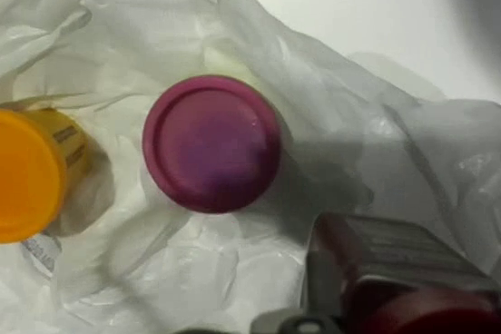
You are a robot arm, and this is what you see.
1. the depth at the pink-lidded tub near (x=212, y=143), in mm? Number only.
245
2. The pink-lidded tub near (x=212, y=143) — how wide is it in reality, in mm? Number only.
50
